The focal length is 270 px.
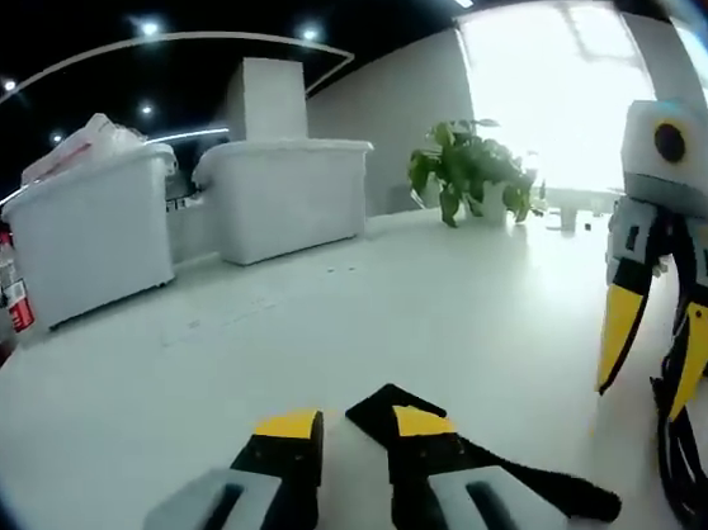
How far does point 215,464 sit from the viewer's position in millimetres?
91

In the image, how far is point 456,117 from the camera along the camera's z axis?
6.954ft

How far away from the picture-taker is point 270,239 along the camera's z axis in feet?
1.704

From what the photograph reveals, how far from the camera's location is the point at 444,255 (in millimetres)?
422

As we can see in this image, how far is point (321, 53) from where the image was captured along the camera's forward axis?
2.607m

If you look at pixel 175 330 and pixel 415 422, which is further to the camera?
pixel 175 330

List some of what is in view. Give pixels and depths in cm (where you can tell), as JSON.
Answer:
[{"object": "potted plant", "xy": [468, 161], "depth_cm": 64.0}, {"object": "white desk", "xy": [322, 340], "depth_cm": 21.0}, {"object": "black Velcro strap", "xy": [572, 492]}, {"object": "black data cable", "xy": [690, 446]}]

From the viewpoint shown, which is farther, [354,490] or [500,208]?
[500,208]

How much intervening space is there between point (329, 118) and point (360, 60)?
103.7cm

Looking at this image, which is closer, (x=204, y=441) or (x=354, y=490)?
(x=354, y=490)

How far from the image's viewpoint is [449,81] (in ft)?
6.643

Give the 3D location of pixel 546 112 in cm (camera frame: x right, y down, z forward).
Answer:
(153.1, -126.4, 147.2)

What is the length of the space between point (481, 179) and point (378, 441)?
718 mm

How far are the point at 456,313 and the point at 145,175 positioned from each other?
0.529 meters

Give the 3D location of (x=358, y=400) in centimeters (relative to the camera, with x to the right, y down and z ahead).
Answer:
(0.2, 7.7, 13.9)

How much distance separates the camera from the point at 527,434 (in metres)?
0.090

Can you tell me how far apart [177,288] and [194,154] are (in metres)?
4.999

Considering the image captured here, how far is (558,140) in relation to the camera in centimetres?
147.8
